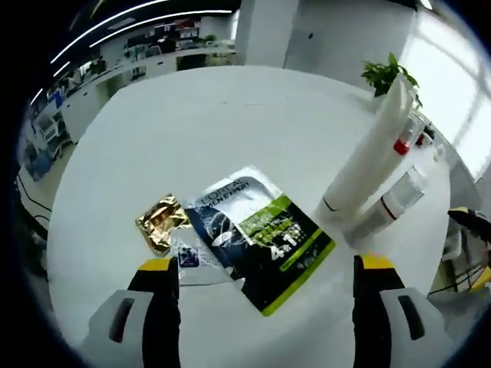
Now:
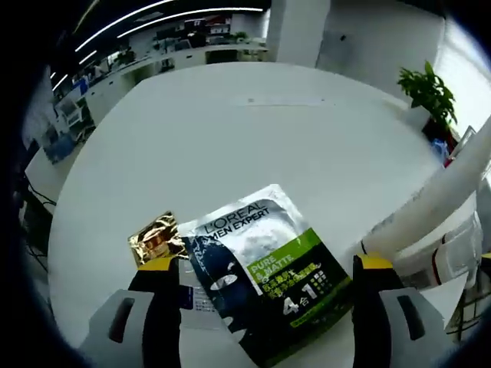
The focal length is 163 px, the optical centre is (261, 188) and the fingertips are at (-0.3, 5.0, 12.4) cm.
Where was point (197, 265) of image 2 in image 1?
[198, 229]
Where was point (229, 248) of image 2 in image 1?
[223, 212]
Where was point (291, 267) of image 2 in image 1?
[272, 223]
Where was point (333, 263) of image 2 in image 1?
[305, 218]
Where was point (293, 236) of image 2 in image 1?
[270, 200]
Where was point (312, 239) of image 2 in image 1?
[285, 201]
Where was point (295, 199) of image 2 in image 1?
[269, 174]
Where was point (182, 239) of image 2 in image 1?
[184, 211]
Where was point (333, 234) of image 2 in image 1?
[302, 198]
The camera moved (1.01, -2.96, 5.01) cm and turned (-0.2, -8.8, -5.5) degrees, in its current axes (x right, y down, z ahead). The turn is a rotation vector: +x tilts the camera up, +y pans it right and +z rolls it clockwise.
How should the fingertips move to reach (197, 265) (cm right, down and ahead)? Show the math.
Match in image 1: (198, 229)
Lens distortion: too large to triangulate
Depth ~ 12.3 cm
Right of the camera ~ -5.7 cm
Down from the camera ~ 6.7 cm
Offset = (right, down, depth) - fingertips = (-5.7, 6.7, 12.3) - (-0.3, 5.0, 12.4) = (-5.4, 1.7, -0.1) cm
Between the fingers? no
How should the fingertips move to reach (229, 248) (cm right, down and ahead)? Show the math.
Match in image 1: (223, 212)
Lens distortion: too large to triangulate
Depth ~ 13.7 cm
Right of the camera ~ -2.9 cm
Down from the camera ~ 5.4 cm
Offset = (right, down, depth) - fingertips = (-2.9, 5.4, 13.7) - (-0.3, 5.0, 12.4) = (-2.6, 0.4, 1.3) cm
Between the fingers? maybe
